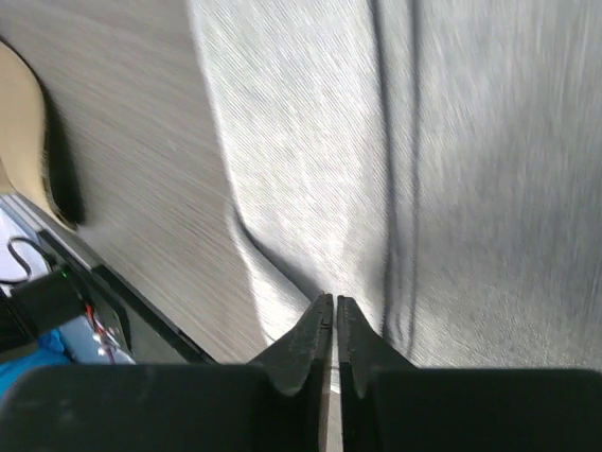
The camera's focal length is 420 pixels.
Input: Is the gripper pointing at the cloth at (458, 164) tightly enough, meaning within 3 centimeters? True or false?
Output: False.
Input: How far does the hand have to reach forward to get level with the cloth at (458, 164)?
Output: Approx. 1.1 centimeters.
